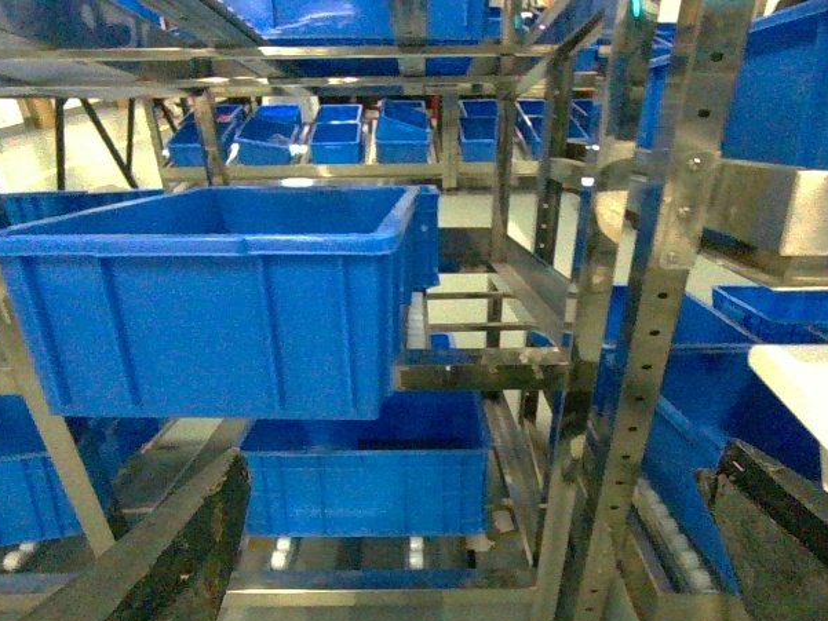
tool tip to the big blue bin at (216, 311), distance please
In millimeters, please.
412
